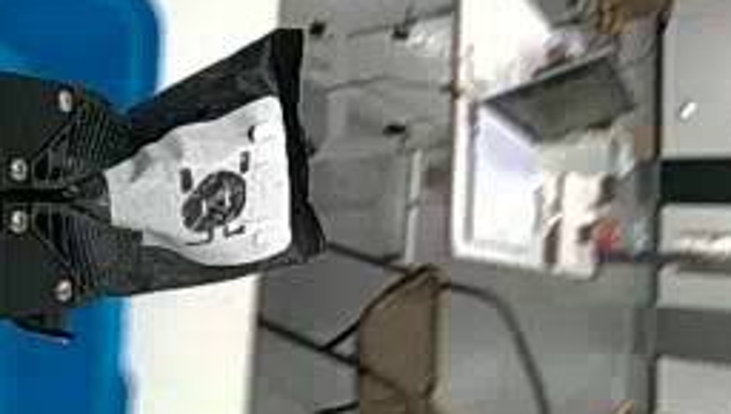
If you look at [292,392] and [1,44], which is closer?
[1,44]

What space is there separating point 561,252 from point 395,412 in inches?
23.16

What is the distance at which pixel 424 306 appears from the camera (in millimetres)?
1582

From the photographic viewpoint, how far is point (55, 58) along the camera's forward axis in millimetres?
334

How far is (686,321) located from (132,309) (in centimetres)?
832.9

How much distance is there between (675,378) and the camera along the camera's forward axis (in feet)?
25.080

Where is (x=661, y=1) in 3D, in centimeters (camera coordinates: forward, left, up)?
(426.0, -199.9, 140.1)

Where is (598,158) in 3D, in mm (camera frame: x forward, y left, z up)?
(1395, -512, 109)

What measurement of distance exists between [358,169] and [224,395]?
5.497 ft

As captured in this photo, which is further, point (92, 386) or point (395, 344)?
point (395, 344)

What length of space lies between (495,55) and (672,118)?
24.283ft

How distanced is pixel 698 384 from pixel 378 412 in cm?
743.7

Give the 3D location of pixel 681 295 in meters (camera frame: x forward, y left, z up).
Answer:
(7.687, -3.795, -1.065)

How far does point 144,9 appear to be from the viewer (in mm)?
315

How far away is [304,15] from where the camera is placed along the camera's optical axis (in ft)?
6.313

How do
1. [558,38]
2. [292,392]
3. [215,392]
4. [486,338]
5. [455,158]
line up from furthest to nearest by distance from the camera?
[486,338]
[292,392]
[558,38]
[455,158]
[215,392]

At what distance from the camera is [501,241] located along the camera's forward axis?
47.26 inches

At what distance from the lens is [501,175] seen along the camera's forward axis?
3.913 ft

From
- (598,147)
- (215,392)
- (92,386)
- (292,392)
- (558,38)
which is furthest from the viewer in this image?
(292,392)

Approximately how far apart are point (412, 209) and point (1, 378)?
6.662 ft

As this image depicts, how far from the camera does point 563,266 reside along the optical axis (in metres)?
1.659

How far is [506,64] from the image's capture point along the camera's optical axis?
1262 mm

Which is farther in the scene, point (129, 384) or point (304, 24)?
point (304, 24)
